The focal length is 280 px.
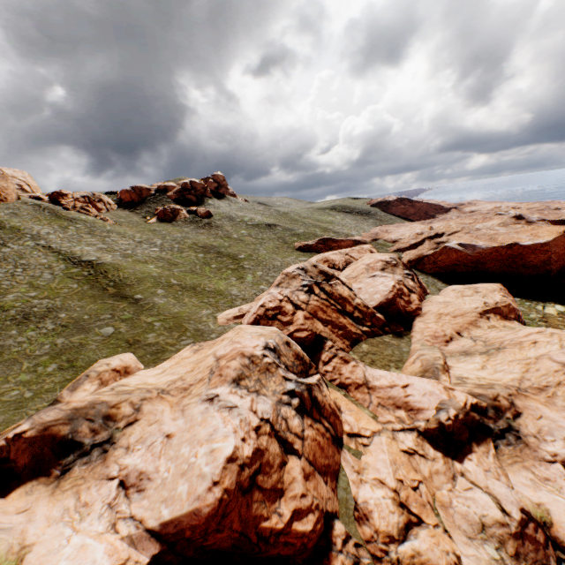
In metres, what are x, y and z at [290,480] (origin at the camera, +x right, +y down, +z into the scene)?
(0.44, 10.35, 14.76)

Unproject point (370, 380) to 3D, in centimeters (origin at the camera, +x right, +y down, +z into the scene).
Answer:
(791, 879, 2545)

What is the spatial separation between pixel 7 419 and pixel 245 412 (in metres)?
16.8

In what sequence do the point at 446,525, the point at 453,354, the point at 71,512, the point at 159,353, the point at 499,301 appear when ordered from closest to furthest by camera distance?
the point at 71,512, the point at 446,525, the point at 159,353, the point at 453,354, the point at 499,301

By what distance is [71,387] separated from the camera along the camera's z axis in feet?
65.0

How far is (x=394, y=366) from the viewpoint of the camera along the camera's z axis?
2870 centimetres

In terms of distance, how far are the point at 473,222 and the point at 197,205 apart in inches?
2824

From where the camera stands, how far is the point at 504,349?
27938 millimetres

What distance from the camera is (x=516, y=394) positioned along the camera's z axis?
75.7ft

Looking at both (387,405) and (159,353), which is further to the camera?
(159,353)

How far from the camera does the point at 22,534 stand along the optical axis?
40.9 feet

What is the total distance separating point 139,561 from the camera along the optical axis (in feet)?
37.8

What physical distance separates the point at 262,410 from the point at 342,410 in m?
9.37

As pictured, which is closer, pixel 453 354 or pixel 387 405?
pixel 387 405

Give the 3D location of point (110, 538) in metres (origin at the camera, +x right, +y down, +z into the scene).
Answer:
(-7.29, 10.89, 12.00)

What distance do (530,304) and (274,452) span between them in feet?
160

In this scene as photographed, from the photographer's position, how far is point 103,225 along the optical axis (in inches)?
2071

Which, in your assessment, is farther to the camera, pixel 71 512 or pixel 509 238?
pixel 509 238

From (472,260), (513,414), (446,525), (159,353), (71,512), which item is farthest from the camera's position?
(472,260)

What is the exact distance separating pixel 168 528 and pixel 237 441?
4229 millimetres

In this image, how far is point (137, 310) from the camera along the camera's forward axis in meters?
31.9

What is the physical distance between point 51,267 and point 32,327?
1231cm

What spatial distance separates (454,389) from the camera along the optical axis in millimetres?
23094
